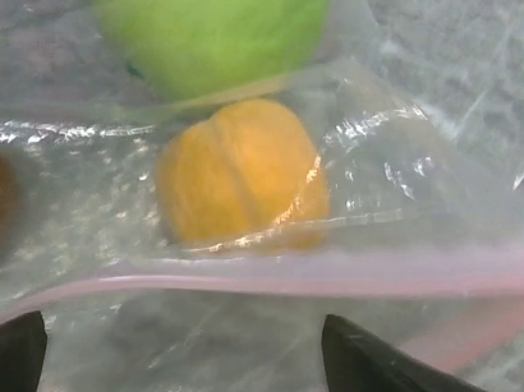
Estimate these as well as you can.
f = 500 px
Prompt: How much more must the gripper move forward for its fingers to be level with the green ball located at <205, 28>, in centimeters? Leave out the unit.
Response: 8.3

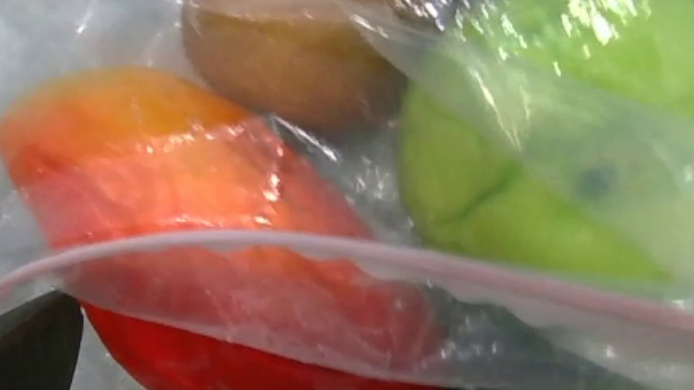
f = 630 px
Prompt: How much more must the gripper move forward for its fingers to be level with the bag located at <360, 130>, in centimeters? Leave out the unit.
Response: 3.0

